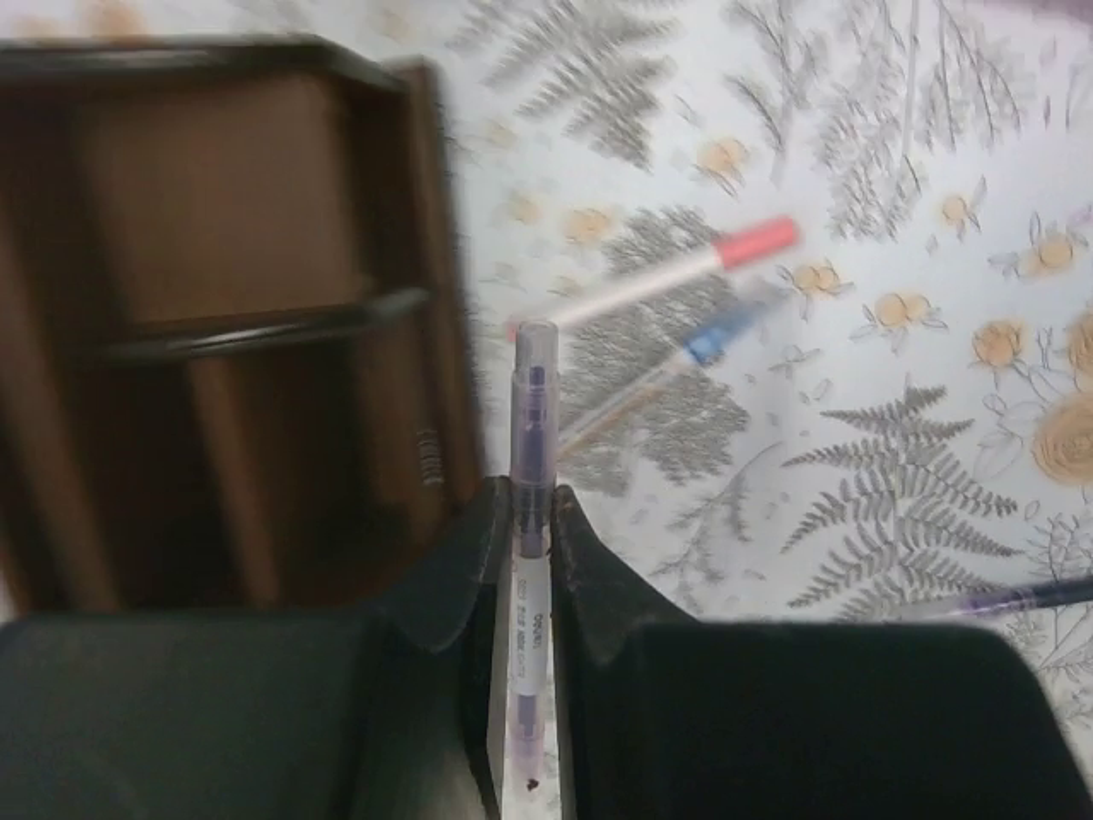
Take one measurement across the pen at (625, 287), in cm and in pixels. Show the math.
Actual size ~ 12.6 cm
Endpoints: (505, 331), (796, 227)
Size in the image = sqrt((796 - 505)**2 + (331 - 227)**2) = 309 px
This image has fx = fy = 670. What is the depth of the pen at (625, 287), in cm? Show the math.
Distance = focal length * actual size / size in the image = 670 * 12.6 / 309 = 27.3 cm
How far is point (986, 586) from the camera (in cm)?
30.0
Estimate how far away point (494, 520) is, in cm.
11.8
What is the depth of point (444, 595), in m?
0.085
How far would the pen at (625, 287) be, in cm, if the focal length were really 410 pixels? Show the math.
Distance = focal length * actual size / size in the image = 410 * 12.6 / 309 = 16.7 cm
